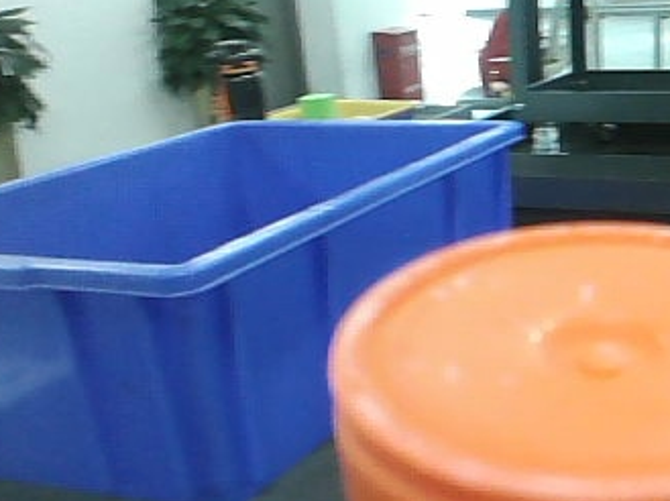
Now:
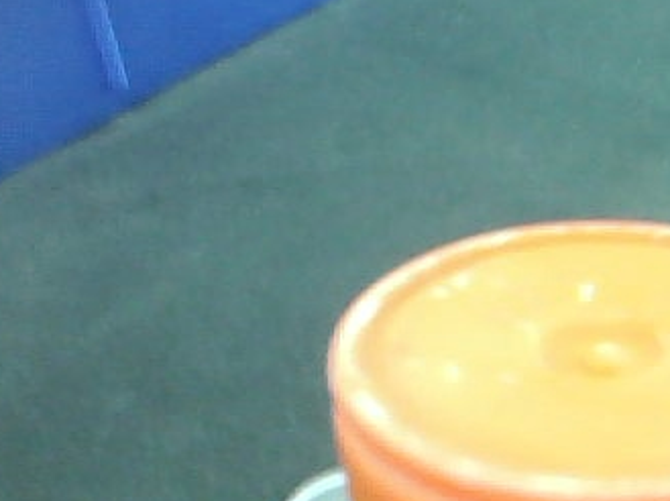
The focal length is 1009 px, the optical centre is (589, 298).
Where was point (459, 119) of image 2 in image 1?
hidden
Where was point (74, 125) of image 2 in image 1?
[319, 441]
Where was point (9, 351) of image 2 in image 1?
out of view
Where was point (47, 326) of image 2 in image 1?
out of view
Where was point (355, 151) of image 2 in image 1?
hidden
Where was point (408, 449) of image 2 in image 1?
moved
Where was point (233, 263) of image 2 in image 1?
out of view
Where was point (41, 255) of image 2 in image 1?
out of view
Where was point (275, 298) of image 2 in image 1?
out of view
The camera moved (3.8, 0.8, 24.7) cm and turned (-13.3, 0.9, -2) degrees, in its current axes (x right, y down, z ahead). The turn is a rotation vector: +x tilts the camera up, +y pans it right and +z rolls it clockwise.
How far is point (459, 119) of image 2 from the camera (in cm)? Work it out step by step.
Same point in image 1: hidden, so can't triangulate
Estimated depth ≈ 50.5 cm
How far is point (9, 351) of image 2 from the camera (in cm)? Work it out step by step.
Same point in image 1: out of view, so can't triangulate
Estimated depth ≈ 34.8 cm
